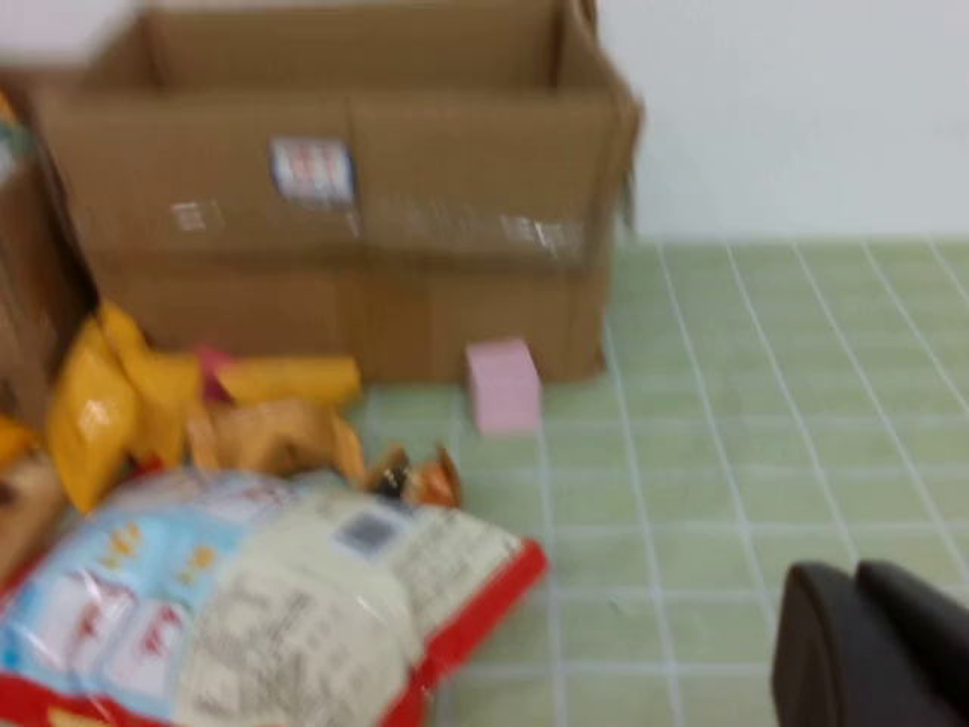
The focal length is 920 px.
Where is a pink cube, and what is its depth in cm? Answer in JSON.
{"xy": [503, 386], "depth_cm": 51.3}
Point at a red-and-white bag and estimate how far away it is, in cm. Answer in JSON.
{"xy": [244, 608], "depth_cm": 35.4}
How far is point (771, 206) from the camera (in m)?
0.68
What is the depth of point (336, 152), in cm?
44.4
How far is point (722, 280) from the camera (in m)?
0.65
